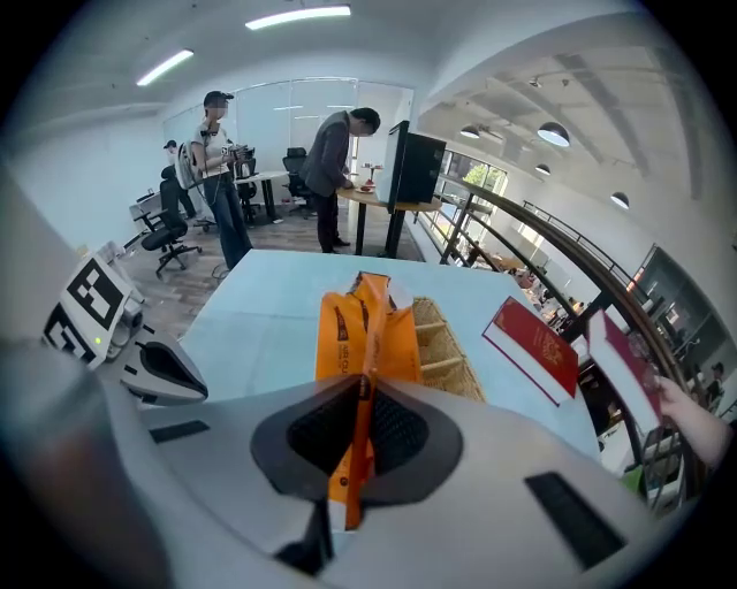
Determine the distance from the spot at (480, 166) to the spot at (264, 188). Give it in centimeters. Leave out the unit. 544.0
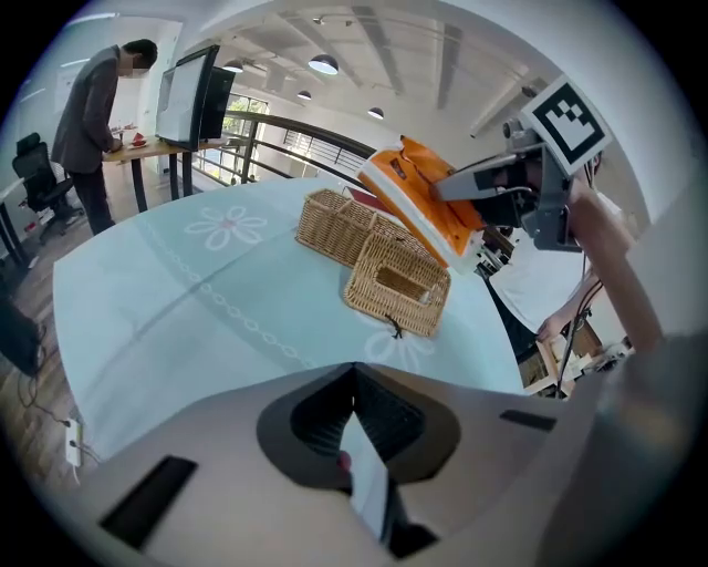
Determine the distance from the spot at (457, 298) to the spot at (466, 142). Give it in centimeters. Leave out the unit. 601.2
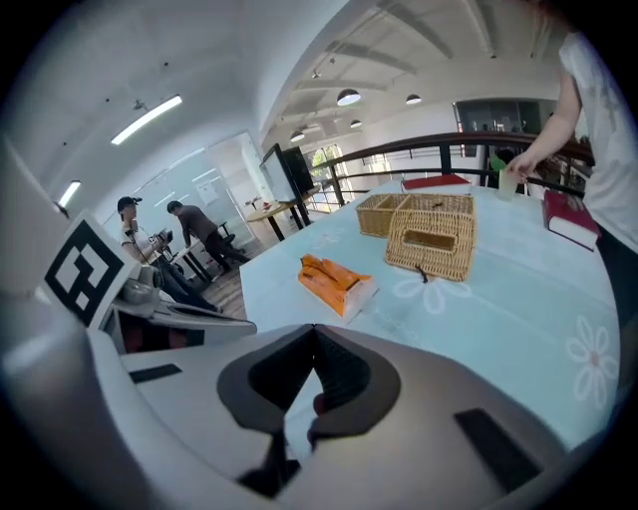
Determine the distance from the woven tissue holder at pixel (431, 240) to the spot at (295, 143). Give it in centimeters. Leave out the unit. 559.4
